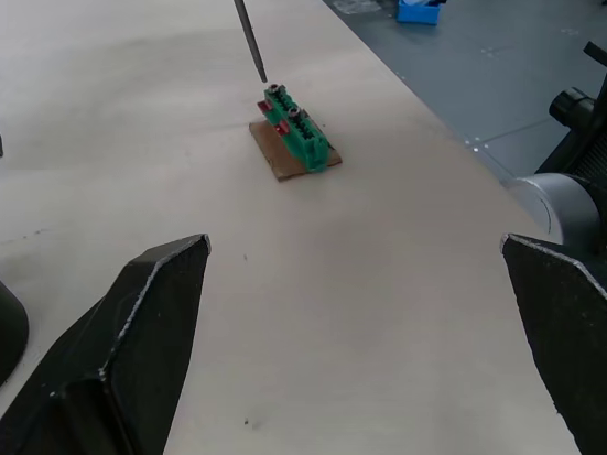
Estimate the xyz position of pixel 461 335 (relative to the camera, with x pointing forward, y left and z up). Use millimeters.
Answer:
(126, -46, -32)

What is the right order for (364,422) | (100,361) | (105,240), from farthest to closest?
(105,240) → (364,422) → (100,361)

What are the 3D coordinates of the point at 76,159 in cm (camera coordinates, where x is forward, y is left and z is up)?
(19.0, 9.8, 3.0)

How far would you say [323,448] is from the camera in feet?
0.36

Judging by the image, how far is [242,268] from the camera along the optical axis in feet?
0.48

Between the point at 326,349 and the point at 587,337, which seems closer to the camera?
the point at 587,337

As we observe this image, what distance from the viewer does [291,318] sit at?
0.13 m

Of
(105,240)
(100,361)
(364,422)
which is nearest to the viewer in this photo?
(100,361)

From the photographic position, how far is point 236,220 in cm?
16.2

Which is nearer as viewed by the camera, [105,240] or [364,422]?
[364,422]

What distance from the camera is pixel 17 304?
0.14m

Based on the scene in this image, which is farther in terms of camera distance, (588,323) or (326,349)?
(326,349)

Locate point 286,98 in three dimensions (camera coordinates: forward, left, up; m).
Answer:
(0.190, 0.007, 0.057)

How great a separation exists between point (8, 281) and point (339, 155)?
130 mm

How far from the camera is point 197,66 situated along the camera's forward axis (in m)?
0.24

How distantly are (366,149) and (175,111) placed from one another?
0.10 meters

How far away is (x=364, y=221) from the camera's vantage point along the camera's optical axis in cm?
15.8

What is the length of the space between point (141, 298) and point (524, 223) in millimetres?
137

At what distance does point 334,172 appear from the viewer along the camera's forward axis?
178 millimetres

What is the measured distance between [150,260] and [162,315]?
0.034 ft

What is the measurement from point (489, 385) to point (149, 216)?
12.8 centimetres

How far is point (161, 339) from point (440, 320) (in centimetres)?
8.6

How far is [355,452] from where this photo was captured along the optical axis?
10.7 cm
